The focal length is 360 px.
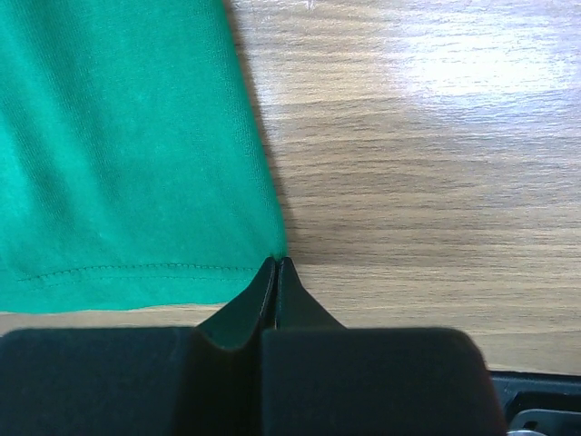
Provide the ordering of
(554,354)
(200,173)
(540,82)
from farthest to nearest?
(554,354) > (200,173) > (540,82)

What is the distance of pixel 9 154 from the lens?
0.440 ft

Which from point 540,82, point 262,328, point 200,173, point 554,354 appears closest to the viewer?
point 262,328

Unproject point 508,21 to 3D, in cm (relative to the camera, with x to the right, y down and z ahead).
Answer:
(5.7, -5.3, 9.4)

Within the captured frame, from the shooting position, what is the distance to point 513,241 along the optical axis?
0.135m

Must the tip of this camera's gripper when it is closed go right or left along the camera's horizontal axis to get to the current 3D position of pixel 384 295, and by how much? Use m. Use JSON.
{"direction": "right", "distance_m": 0.047}

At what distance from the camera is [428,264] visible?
147mm

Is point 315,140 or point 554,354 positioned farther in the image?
point 554,354

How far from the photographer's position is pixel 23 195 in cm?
14.4

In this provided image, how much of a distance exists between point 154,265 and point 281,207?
68mm

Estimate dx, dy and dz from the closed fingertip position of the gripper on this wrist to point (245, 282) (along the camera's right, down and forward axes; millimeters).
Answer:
(-15, 9, 11)

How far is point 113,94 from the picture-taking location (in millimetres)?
118

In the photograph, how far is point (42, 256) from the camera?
6.49 inches

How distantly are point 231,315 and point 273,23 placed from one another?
0.081m

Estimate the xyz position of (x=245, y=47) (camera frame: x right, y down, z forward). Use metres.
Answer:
(-0.014, -0.051, 0.105)

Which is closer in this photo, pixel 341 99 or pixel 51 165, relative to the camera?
pixel 341 99

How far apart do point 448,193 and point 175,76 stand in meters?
0.100

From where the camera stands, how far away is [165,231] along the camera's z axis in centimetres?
14.8

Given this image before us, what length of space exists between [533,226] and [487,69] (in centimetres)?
6.3

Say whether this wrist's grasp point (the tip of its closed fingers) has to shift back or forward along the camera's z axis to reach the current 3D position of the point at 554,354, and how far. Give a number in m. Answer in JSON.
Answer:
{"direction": "forward", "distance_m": 0.021}

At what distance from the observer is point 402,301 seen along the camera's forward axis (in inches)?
6.33

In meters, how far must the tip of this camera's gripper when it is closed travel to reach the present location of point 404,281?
0.055

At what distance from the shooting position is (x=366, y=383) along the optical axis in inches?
1.22

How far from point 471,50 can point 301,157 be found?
0.195ft

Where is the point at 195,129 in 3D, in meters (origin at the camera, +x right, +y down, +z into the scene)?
(-0.033, -0.031, 0.121)

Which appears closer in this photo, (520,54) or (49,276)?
(520,54)
